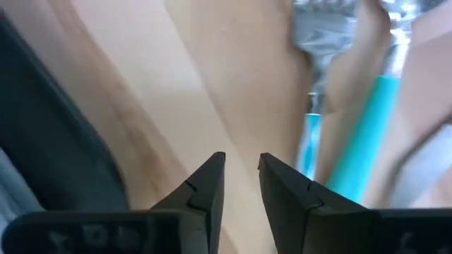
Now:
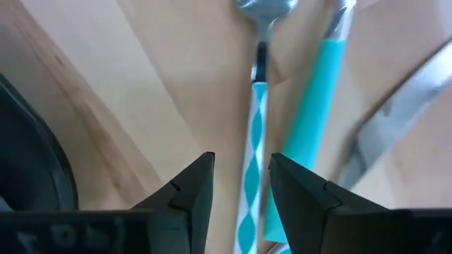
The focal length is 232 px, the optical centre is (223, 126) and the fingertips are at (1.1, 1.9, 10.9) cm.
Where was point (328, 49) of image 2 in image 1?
[381, 84]
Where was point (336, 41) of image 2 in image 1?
[390, 78]
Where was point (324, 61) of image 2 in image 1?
[378, 96]
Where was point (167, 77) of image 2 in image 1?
[218, 97]
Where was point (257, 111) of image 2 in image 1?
[309, 140]
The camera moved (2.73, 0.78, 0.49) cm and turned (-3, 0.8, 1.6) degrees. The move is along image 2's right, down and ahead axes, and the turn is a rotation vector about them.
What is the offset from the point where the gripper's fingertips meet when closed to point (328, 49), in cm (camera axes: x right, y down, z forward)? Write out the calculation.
Match in image 1: (381, 84)
Lens distortion: small
Corrected for the turn = (381, 84) rotated by (3, -0.8, -1.6) degrees = (377, 67)
Disparity in x = 377 - 328 = 49 px
Pixels from centre = 377 - 223 = 154 px
Depth = (focal length · move right - pixels from centre · move ahead) / disparity = (232 · 2.73 - 154 · 0.49) / 49 = (633.36 - 75.46) / 49 = 557.9 / 49 = 11.4 cm
Right of the camera = (x - centre x) · depth / focal length = (328 - 223) · 11.4 / 232 = 5.2 cm
Down from the camera = (y - centre y) · depth / focal length = (49 - 126) · 11.4 / 232 = -3.8 cm
Offset = (right, down, depth) - fingertips = (5.2, -3.8, 11.4) - (1.1, 1.9, 10.9) = (4.1, -5.7, 0.5) cm
Would closing now pinch that exact spot? no
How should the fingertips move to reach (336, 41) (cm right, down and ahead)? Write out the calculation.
Match in image 1: (390, 78)
Lens distortion: small
Corrected for the turn = (390, 78) rotated by (3, -0.8, -1.6) degrees = (386, 61)
Disparity in x = 386 - 336 = 50 px
Pixels from centre = 386 - 223 = 163 px
Depth = (focal length · move right - pixels from centre · move ahead) / disparity = (232 · 2.73 - 163 · 0.49) / 50 = (633.36 - 79.87) / 50 = 553.49 / 50 = 11.1 cm
Right of the camera = (x - centre x) · depth / focal length = (336 - 223) · 11.1 / 232 = 5.4 cm
Down from the camera = (y - centre y) · depth / focal length = (41 - 126) · 11.1 / 232 = -4.1 cm
Offset = (right, down, depth) - fingertips = (5.4, -4.1, 11.1) - (1.1, 1.9, 10.9) = (4.3, -6.0, 0.2) cm
Would closing now pinch that exact spot? no
